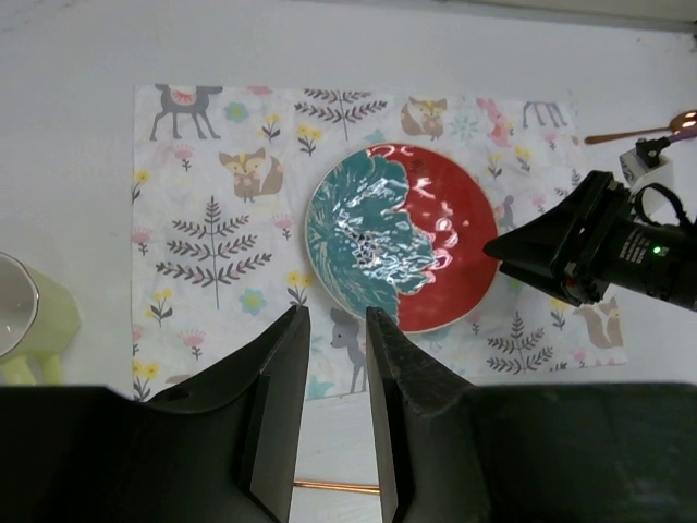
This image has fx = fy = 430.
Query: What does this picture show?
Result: It shows a tabletop place setting seen from above, with robot grippers reaching in around it.
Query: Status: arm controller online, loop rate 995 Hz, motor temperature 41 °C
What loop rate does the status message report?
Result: The loop rate is reported as 995 Hz.
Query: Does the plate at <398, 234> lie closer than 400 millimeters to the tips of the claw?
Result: yes
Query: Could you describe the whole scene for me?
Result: A red and teal plate with a glossy finish sits on a white cloth printed with foxes, deer, flowers and leafy sprigs, all on a white surface. A pale green mug stands at the left, and copper-coloured utensils lie at the right and near the bottom. Black gripper fingers reach in from the bottom, and another black device with a small green light comes in from the right.
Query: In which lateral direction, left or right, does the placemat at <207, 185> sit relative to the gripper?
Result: left
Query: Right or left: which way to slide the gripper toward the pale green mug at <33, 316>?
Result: left
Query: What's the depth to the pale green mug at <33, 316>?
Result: about 285 millimeters
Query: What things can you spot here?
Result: Plate, patterned placemat, pale green mug, copper-coloured utensils, black robot grippers
